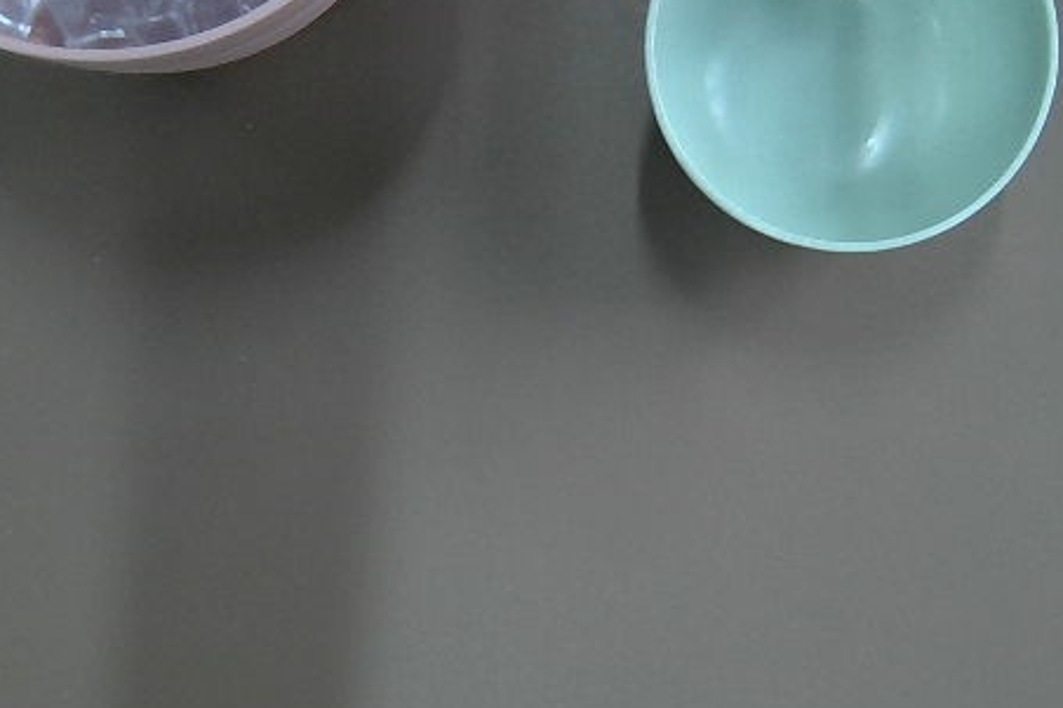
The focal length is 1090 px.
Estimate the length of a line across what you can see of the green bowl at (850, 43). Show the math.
Physical size ≈ 13.5 cm
Edge pixels: (645, 48), (1057, 48)
Apparent size = 1057 − 645 = 412 px
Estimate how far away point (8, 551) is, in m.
0.41
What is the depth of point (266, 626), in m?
0.41
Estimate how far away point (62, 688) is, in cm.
41.0
